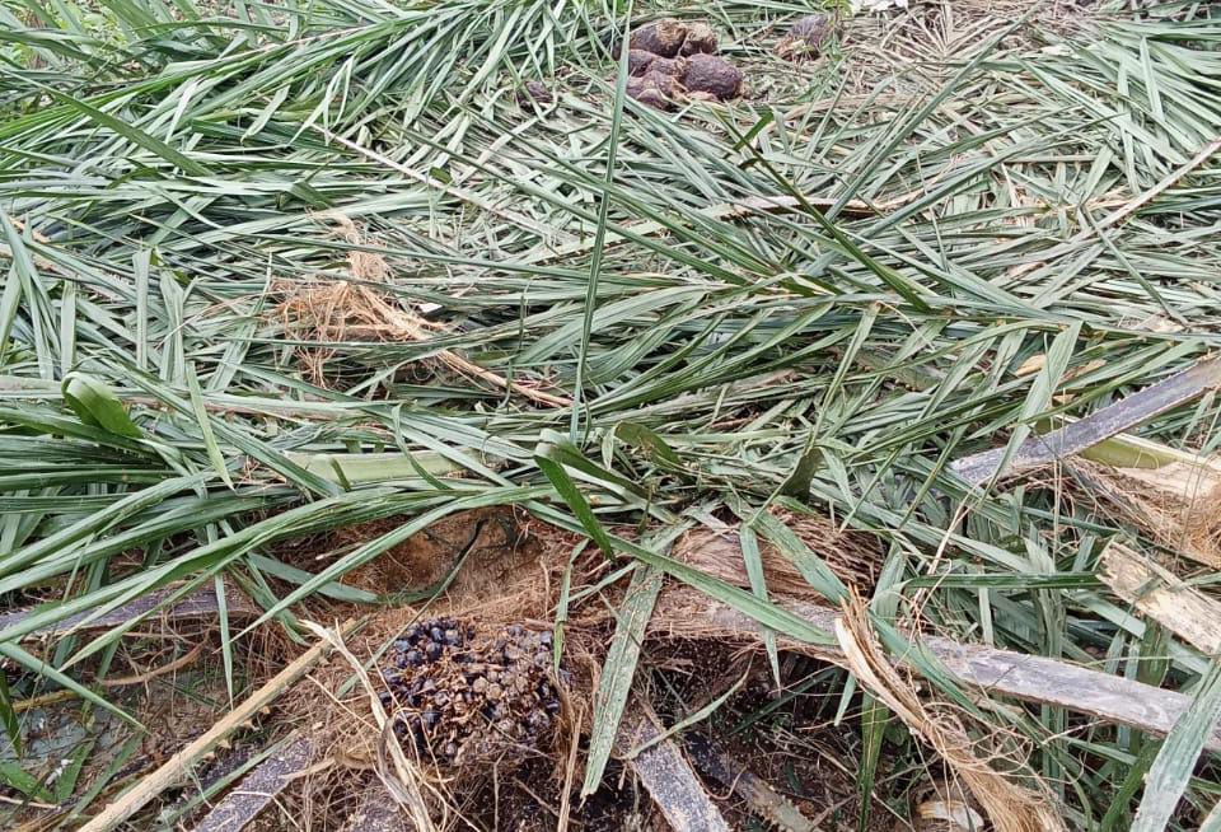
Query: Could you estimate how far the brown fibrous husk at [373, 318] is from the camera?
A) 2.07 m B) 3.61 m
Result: A) 2.07 m
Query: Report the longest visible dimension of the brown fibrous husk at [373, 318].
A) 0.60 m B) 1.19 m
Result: A) 0.60 m
